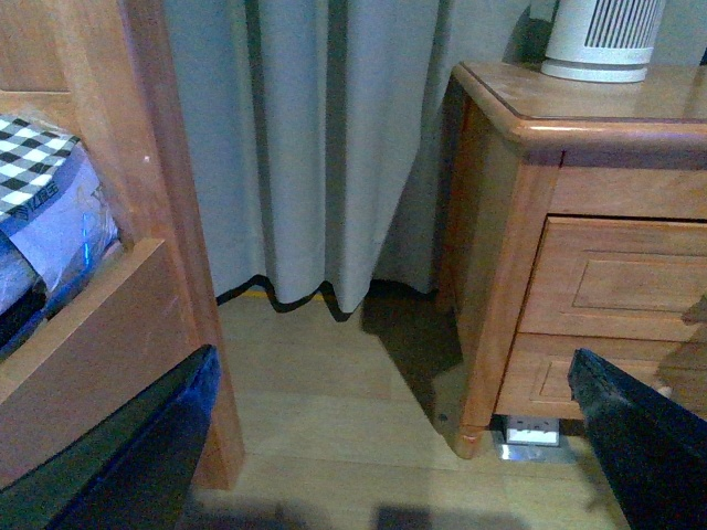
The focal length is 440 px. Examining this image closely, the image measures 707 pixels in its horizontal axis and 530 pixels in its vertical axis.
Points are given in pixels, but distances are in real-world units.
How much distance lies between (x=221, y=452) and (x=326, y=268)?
450 mm

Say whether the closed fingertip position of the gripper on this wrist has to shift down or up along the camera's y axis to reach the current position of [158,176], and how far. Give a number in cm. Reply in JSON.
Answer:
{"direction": "up", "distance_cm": 10.1}

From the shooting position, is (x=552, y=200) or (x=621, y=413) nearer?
(x=621, y=413)

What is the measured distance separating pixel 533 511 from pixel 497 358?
0.24 meters

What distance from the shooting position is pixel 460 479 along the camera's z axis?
63.0 cm

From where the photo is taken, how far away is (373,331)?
89.8cm

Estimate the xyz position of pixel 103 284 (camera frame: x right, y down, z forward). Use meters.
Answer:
(-0.188, 0.010, 0.329)

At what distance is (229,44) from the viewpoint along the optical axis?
67.4 centimetres

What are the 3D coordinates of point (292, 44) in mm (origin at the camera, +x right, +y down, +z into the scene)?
(-89, -333, 643)

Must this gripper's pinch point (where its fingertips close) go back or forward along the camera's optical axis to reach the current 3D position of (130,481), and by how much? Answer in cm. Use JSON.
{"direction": "back", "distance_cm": 3.2}

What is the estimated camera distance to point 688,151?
1.277ft

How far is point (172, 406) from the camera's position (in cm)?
8.0

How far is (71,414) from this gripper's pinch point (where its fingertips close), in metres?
0.27

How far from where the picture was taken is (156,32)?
0.35 meters

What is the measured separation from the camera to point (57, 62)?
32.6 centimetres

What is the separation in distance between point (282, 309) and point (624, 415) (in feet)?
2.94

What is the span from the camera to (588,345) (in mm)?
515

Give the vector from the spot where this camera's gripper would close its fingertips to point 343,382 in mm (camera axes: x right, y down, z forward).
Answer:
(-27, 176, 682)

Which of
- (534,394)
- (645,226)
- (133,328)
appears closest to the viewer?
(133,328)

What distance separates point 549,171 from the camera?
407mm

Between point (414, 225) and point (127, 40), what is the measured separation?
2.095 ft

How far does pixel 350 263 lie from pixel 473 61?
0.41m

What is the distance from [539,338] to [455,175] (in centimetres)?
35.7

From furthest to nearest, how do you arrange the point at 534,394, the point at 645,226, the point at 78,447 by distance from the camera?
the point at 534,394 → the point at 645,226 → the point at 78,447

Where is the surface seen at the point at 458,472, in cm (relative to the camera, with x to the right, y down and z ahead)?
(15.4, 29.3, 64.0)

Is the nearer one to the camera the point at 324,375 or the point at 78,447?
the point at 78,447
